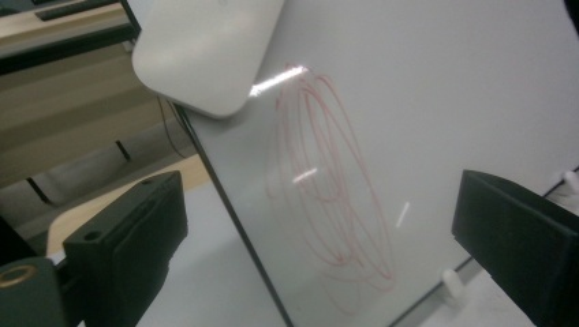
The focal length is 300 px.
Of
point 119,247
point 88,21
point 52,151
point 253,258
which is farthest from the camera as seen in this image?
point 52,151

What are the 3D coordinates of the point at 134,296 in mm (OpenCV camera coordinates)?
(-34, 29, 64)

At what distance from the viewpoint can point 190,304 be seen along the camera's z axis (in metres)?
0.264

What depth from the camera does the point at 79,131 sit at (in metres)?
1.289

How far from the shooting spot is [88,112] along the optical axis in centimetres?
127.5

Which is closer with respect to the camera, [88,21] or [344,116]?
[344,116]

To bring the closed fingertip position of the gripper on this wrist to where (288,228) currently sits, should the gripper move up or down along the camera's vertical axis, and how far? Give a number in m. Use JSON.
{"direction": "down", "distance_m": 0.033}

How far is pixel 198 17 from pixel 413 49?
161mm

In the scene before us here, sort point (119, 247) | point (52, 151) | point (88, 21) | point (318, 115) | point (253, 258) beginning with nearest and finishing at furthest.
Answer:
point (119, 247) → point (253, 258) → point (318, 115) → point (88, 21) → point (52, 151)

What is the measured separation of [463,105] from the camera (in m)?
0.242

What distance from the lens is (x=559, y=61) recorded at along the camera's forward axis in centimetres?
28.8

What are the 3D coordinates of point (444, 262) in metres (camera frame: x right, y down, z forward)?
(0.117, 0.075, 0.223)

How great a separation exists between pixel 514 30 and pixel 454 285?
23.5 cm

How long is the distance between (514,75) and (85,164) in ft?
6.809

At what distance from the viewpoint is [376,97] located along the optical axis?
8.58 inches

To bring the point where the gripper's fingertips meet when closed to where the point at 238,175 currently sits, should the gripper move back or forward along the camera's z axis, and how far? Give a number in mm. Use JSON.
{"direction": "forward", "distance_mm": 66}

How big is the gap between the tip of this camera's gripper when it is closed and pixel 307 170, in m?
0.081

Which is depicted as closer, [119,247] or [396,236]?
[119,247]

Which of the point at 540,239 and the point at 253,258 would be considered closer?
the point at 540,239

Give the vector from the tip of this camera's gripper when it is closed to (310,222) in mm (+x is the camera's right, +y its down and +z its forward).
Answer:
(4, 31, 77)

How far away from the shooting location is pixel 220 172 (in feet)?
0.580

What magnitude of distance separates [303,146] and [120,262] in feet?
0.478

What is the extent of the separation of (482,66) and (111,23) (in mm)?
1249

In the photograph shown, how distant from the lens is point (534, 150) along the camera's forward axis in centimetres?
26.4

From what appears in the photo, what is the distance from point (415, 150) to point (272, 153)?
0.111 metres

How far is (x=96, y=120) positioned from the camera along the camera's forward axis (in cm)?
130.6

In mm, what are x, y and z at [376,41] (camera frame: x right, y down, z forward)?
(65, -92, 222)
